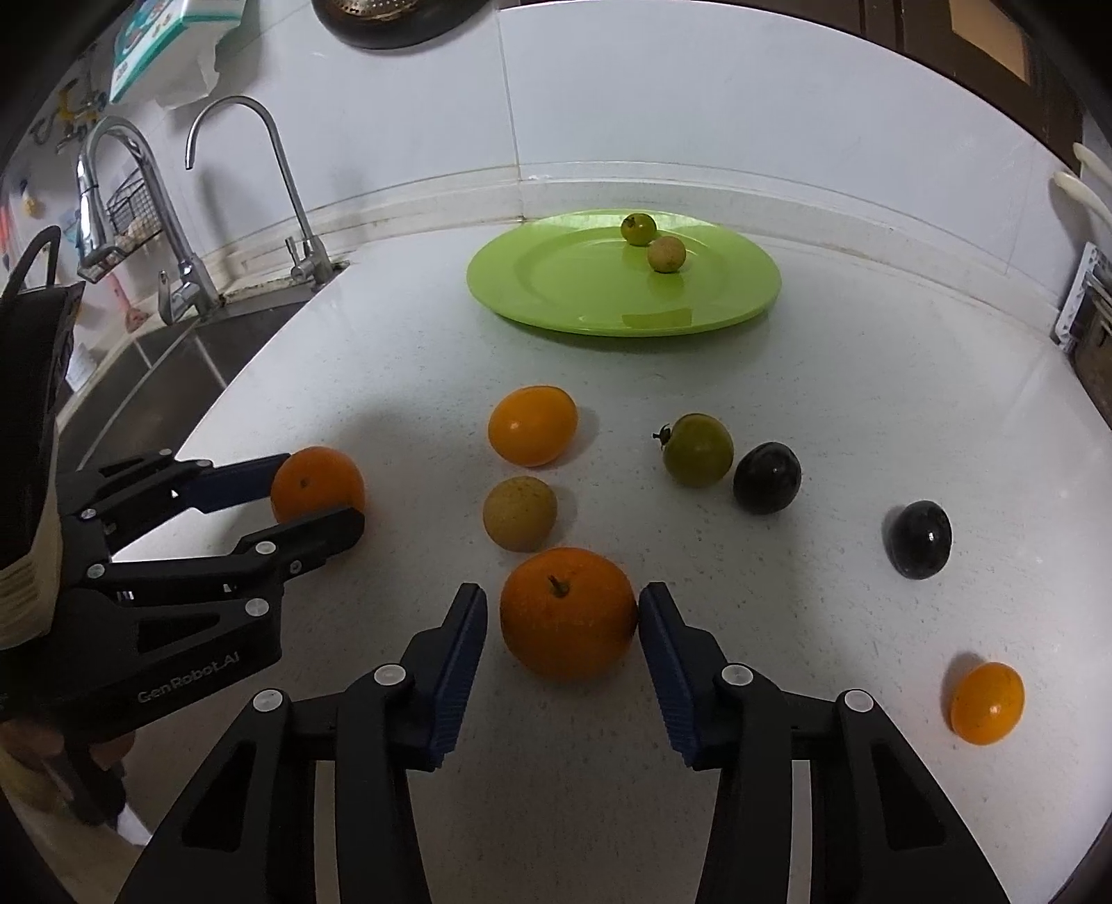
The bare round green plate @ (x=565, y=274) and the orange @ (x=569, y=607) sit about 25.1 centimeters from each other.
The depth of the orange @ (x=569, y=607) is 10.7 centimeters.
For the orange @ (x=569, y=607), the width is 3.8 centimeters.
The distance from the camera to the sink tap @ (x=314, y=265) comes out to 36.7 centimeters.
